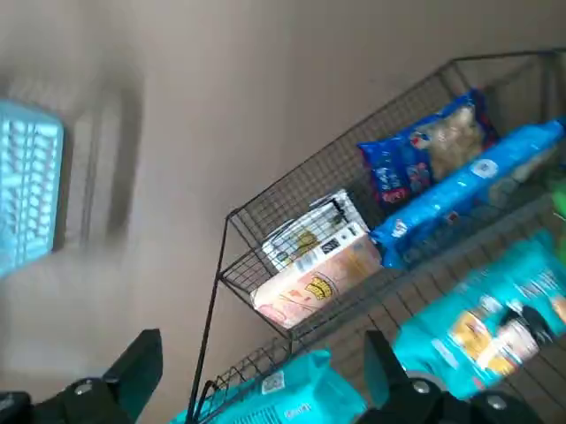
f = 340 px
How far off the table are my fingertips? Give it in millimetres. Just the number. 431
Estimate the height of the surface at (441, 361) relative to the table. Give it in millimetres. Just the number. 383
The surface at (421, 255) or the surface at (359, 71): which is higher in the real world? surface at (421, 255)
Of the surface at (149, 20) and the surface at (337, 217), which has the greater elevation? surface at (337, 217)
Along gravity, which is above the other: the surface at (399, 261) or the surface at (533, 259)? surface at (533, 259)
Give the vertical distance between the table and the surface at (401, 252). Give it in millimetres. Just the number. 196
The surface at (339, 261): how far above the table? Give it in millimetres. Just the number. 195
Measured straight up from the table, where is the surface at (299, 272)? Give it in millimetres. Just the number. 204
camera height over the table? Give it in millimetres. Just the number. 573
